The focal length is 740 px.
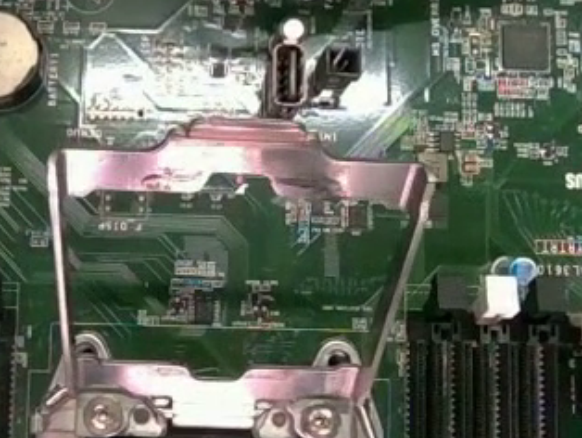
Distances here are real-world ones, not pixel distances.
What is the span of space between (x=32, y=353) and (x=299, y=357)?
0.194 feet

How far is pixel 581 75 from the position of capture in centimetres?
18.7

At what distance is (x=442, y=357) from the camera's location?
0.549 ft

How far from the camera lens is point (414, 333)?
169mm

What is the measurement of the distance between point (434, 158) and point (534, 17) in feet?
0.142

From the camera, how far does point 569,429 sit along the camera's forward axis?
16.5 centimetres

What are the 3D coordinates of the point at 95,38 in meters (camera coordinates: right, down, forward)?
(-0.045, -0.042, 0.168)

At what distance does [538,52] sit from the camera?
0.609 ft

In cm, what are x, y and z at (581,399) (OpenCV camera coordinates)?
(6.0, 3.8, 16.2)

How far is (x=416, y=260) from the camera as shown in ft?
0.566

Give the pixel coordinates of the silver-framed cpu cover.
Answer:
(238, 160)

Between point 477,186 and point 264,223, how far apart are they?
0.164ft

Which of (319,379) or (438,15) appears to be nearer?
(319,379)

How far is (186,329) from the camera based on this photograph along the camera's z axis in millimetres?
162

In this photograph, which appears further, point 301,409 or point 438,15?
point 438,15

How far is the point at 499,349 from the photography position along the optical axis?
0.550 feet

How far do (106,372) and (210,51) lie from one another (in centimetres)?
7.7
